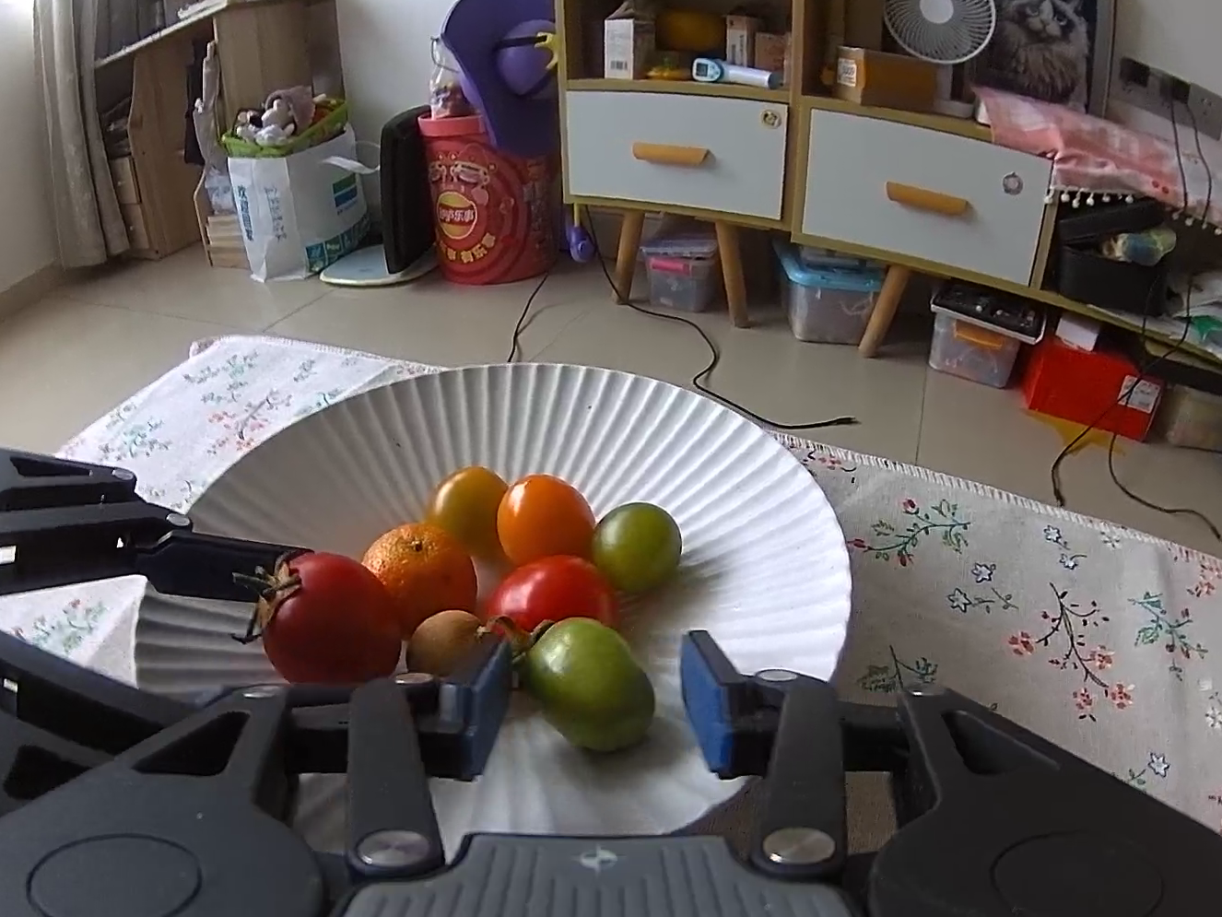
[request] I'd like to know the width of the green tomato. Report lengths in centimetres.
[reply] The real width of the green tomato is roughly 2.3 cm.
